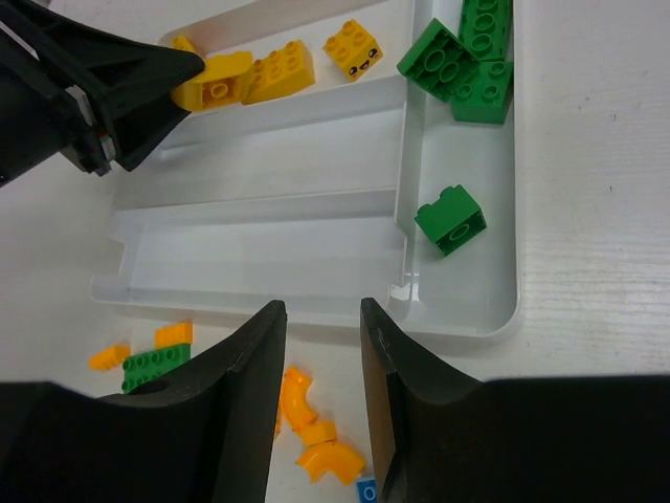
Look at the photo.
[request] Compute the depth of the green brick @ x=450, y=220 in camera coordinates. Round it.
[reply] Approx. 0.22 m
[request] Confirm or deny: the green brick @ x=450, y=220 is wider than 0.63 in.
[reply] Yes
